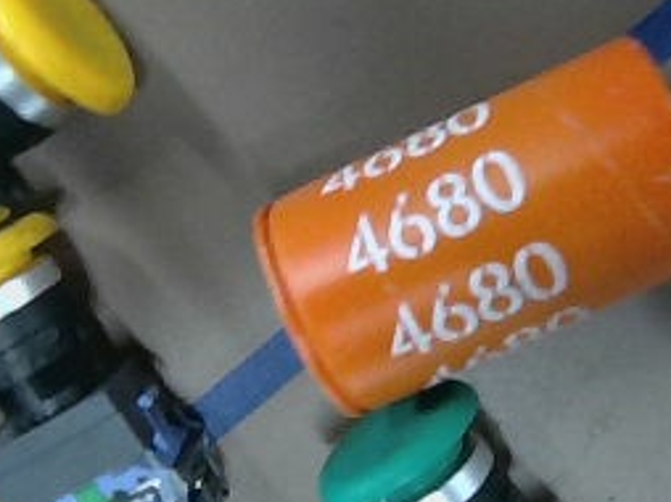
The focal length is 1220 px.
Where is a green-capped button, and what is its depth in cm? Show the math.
Position in the image: (402, 447)
Endpoints: (321, 489), (473, 422)
Apparent span = sqrt((473 - 321)^2 + (489 - 422)^2) = 166 px
Real span ≈ 3.5 cm
Depth = focal length * real span / apparent span = 1220 * 3.5 / 166 = 25.7 cm
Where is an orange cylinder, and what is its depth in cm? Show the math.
Position in the image: (561, 196)
Endpoints: (441, 122), (537, 336)
Apparent span = sqrt((537 - 441)^2 + (336 - 122)^2) = 235 px
Real span ≈ 4.3 cm
Depth = focal length * real span / apparent span = 1220 * 4.3 / 235 = 22.3 cm
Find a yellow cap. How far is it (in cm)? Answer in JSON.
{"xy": [51, 30], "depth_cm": 22.8}
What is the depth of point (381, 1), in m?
0.254
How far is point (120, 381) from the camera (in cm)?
25.0
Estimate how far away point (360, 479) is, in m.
0.239
